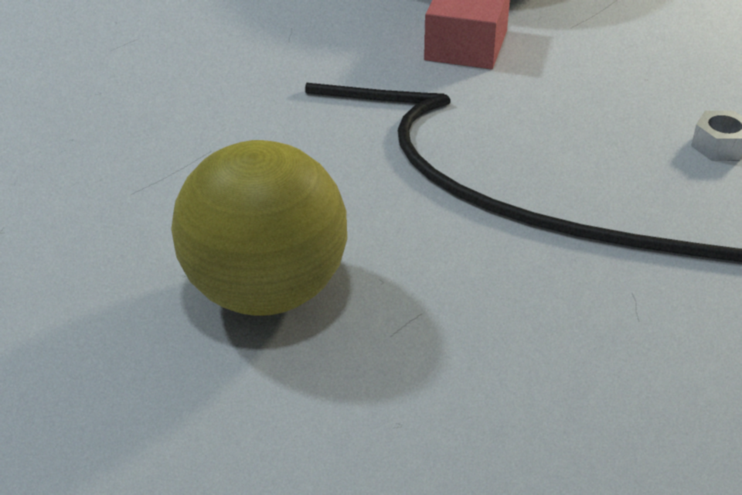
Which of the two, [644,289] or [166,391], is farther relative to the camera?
[644,289]

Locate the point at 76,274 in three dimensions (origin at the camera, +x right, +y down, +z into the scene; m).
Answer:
(-0.133, 0.012, 0.468)

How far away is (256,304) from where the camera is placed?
1.360 ft

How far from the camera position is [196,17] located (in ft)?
2.134

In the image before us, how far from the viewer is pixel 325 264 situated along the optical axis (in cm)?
41.6

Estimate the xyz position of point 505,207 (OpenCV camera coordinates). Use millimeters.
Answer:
(64, -19, 492)

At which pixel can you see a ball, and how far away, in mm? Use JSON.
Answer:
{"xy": [259, 227], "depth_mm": 397}

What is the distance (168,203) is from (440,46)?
0.630ft

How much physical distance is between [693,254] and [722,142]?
82 millimetres

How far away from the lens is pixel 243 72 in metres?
0.600

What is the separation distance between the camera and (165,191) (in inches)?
20.23

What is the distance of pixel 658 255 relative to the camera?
47.3 centimetres

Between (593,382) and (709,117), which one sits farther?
(709,117)

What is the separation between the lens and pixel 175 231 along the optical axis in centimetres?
41.7

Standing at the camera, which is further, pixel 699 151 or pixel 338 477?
pixel 699 151

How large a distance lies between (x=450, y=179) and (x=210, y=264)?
0.151 m

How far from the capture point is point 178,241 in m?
0.416

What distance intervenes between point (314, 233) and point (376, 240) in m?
0.081
